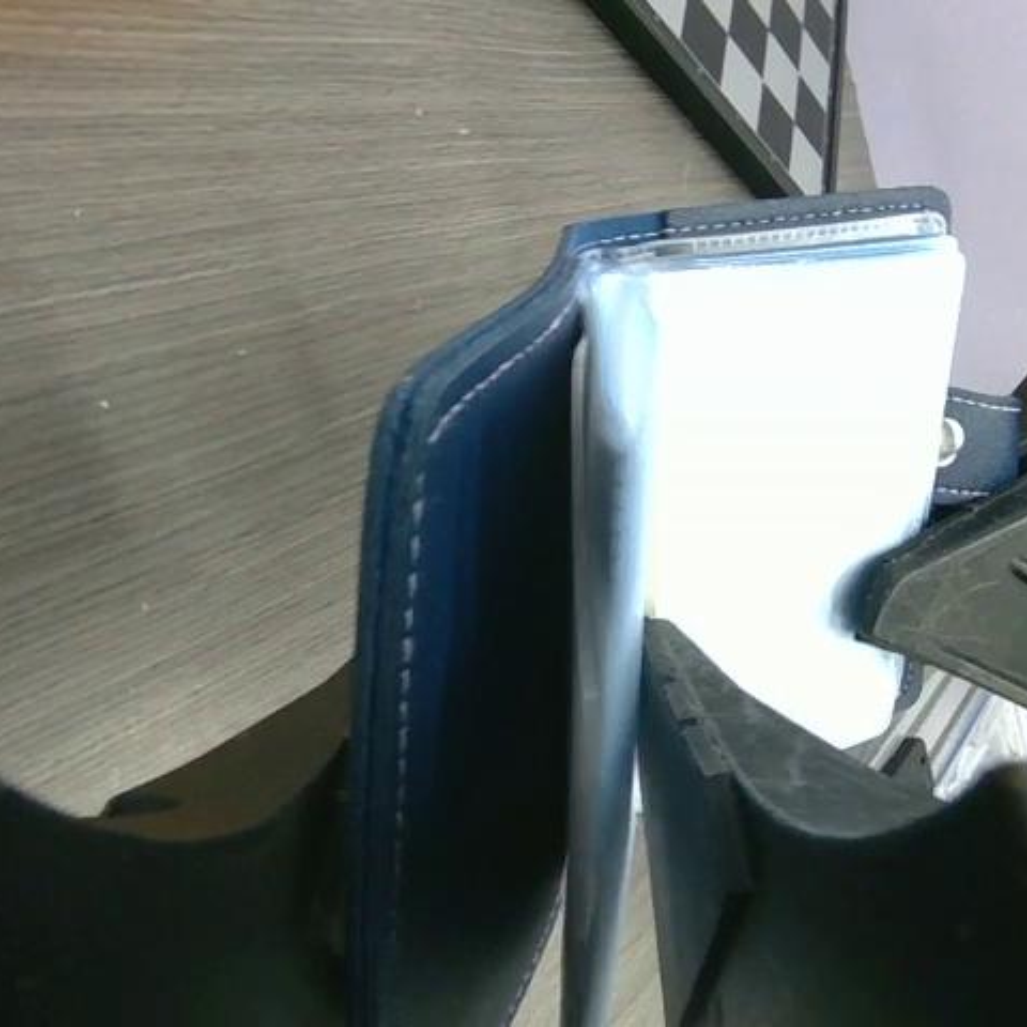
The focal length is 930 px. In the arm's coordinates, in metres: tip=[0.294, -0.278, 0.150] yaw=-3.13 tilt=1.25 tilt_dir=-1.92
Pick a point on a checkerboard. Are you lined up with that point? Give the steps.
Checkerboard: pixel (760, 43)
Going straight down, the gripper lands at: (153, 665)
Gap right in the picture ≈ 0.280 m
Gap up in the picture ≈ 0.338 m
Picture right, in the arm's axes = (cos(yaw), sin(yaw)) = (cos(-3.13), sin(-3.13)) = (-1.000, -0.012)
Picture up, in the arm's axes = (-sin(yaw), cos(yaw)) = (0.012, -1.000)
Move = gap right × picture right + gap up × picture up = 0.280 × (-1.000, -0.012) + 0.338 × (0.012, -1.000) = (-0.276, -0.341) m
Target = tip + move = (0.294, -0.278) + (-0.276, -0.341) = (0.018, -0.619) m
Length of the move = √((-0.276)² + (-0.341)²) = 0.439 m
Lined up (within 0.02 m)? 0.439 ≥ 0.02, so no
